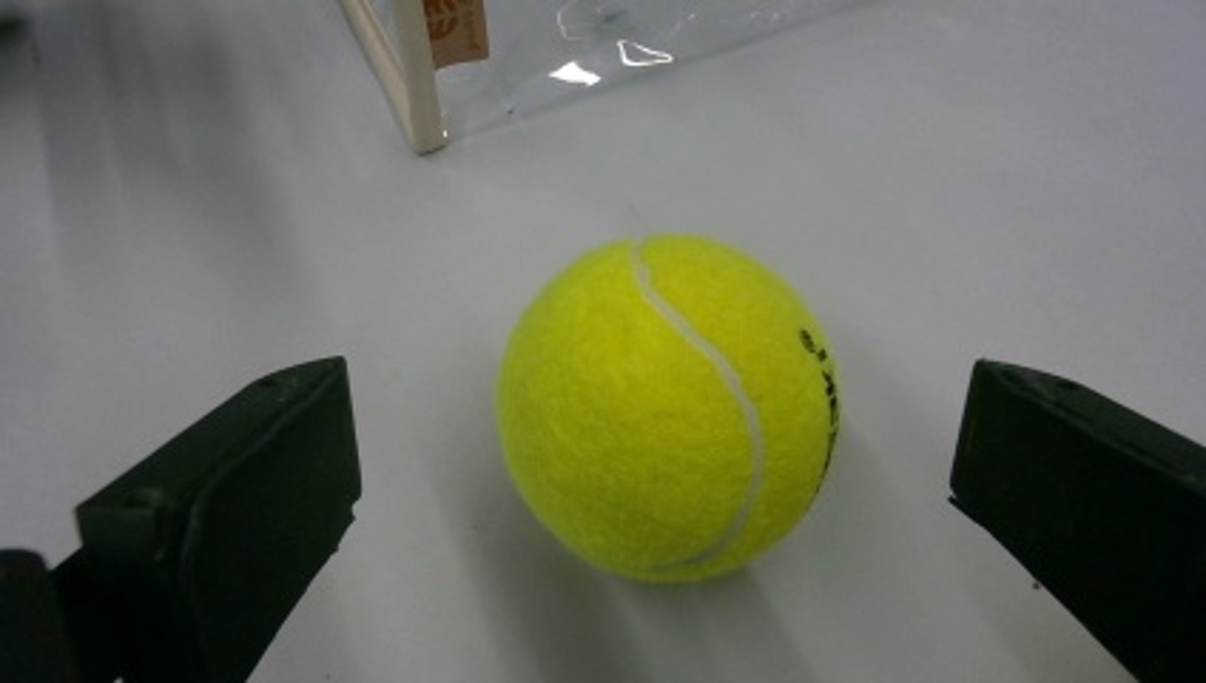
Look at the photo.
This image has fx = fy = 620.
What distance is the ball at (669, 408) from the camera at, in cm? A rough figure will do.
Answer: 9 cm
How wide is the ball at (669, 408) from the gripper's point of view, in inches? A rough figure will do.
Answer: 2 in
